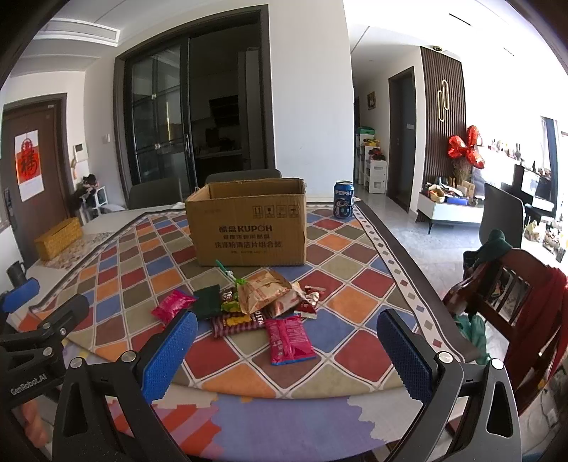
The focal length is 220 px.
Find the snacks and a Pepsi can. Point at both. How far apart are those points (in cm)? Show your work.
Snacks: at (247, 305), depth ~ 30.7 cm
Pepsi can: at (343, 198), depth ~ 62.4 cm
Gap across the image ~ 31.7 cm
Depth gap = 62.4 - 30.7 = 31.7 cm
Straight-line distance = sqrt(gap across the image**2 + depth gap**2) = sqrt(31.7**2 + 31.7**2) = 44.8 cm
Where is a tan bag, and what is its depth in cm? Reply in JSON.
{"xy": [264, 291], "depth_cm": 31.3}
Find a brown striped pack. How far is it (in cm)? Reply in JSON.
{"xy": [238, 323], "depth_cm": 30.1}
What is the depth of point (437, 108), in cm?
172.7
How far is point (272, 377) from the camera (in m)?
0.222
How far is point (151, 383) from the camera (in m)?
0.056
